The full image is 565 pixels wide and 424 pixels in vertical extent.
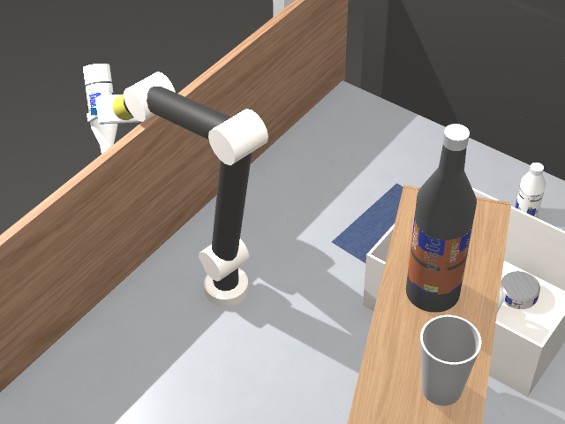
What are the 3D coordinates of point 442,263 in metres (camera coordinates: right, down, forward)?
(0.210, 0.068, 1.315)

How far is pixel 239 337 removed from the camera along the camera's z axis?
7.056ft

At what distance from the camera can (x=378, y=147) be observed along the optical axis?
2.553 meters

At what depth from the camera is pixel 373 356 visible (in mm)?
1342

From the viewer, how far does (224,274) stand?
212.4 centimetres

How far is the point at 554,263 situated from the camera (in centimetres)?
218.8

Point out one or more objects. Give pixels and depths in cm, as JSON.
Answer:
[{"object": "bottle", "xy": [442, 228], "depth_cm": 126.7}]

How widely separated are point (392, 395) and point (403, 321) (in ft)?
0.400

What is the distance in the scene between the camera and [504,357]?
2005 mm

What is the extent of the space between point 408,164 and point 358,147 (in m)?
0.137

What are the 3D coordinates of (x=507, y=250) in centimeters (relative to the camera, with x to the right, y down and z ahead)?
(50.5, 8.6, 225.7)

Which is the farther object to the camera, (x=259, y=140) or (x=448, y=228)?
(x=259, y=140)

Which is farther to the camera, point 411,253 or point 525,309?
point 525,309

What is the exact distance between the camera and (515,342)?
6.414 ft

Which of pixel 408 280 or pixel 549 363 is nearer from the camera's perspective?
pixel 408 280

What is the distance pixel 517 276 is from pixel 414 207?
0.762 m

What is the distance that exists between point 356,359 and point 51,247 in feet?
2.191

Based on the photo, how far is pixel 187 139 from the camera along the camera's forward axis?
2.226 meters
